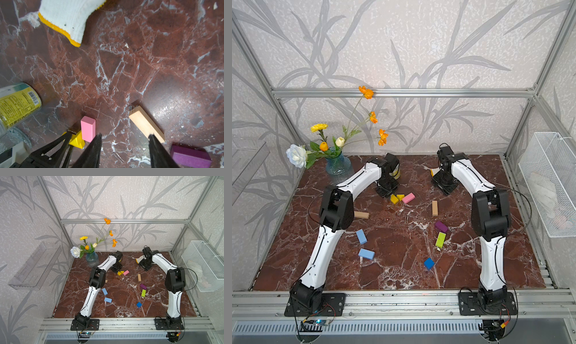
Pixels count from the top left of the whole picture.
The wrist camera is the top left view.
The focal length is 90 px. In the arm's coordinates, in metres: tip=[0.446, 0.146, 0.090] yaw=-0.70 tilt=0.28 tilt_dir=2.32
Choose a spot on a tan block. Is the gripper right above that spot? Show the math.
Tan block: pixel (146, 123)
Where the gripper would land: (138, 95)
Gap right in the picture ≈ 0.018 m
Gap up in the picture ≈ -0.042 m
Picture right, in the arm's axes = (cos(yaw), sin(yaw)) = (cos(-0.70), sin(-0.70)) = (0.765, -0.644)
Picture up, in the arm's axes = (-sin(yaw), cos(yaw)) = (0.644, 0.765)
Move = gap right · picture right + gap up · picture up = 0.018 · (0.765, -0.644) + (-0.042) · (0.644, 0.765) = (-0.013, -0.044) m
New position = tip + move = (0.446, 0.146) + (-0.013, -0.044) = (0.433, 0.102) m
Distance to move = √((-0.013)² + (-0.044)²) = 0.046 m
Lined up (within 0.02 m)? 0.046 ≥ 0.02, so no
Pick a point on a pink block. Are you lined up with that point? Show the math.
Pink block: pixel (88, 128)
Where the gripper would land: (138, 95)
Gap right in the picture ≈ -0.103 m
Gap up in the picture ≈ -0.086 m
Picture right, in the arm's axes = (cos(yaw), sin(yaw)) = (cos(-0.70), sin(-0.70)) = (0.765, -0.644)
Picture up, in the arm's axes = (-sin(yaw), cos(yaw)) = (0.644, 0.765)
Move = gap right · picture right + gap up · picture up = -0.103 · (0.765, -0.644) + (-0.086) · (0.644, 0.765) = (-0.134, 0.001) m
New position = tip + move = (0.446, 0.146) + (-0.134, 0.001) = (0.312, 0.147) m
Distance to move = √((-0.134)² + 0.001²) = 0.134 m
Lined up (within 0.02 m)? 0.134 ≥ 0.02, so no
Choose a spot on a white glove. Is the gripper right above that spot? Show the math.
White glove: pixel (68, 19)
Where the gripper would land: (138, 95)
Gap right in the picture ≈ -0.101 m
Gap up in the picture ≈ 0.108 m
Picture right, in the arm's axes = (cos(yaw), sin(yaw)) = (cos(-0.70), sin(-0.70)) = (0.765, -0.644)
Picture up, in the arm's axes = (-sin(yaw), cos(yaw)) = (0.644, 0.765)
Move = gap right · picture right + gap up · picture up = -0.101 · (0.765, -0.644) + 0.108 · (0.644, 0.765) = (-0.008, 0.148) m
New position = tip + move = (0.446, 0.146) + (-0.008, 0.148) = (0.438, 0.294) m
Distance to move = √((-0.008)² + 0.148²) = 0.148 m
Lined up (within 0.02 m)? 0.148 ≥ 0.02, so no
